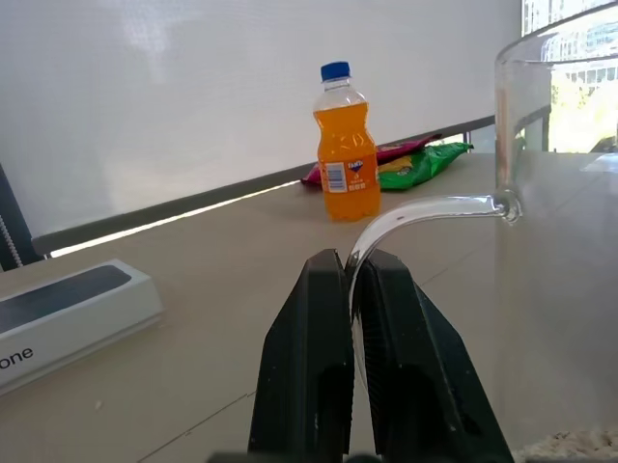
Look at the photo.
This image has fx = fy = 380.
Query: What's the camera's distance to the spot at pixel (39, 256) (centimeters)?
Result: 56.7
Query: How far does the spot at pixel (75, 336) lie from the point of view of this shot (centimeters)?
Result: 23.3
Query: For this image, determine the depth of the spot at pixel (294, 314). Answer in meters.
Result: 0.070
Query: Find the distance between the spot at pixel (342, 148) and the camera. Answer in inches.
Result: 15.7
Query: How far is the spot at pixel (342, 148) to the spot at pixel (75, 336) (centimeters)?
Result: 28.8
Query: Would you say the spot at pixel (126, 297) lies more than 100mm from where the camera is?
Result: Yes.
